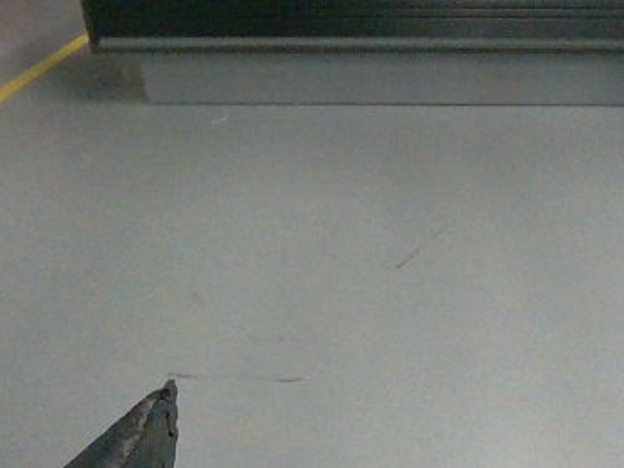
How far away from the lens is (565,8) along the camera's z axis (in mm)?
1590

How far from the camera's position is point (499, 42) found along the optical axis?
1.652 meters

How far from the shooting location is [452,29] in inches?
65.28

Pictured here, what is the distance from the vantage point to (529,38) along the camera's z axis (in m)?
1.637
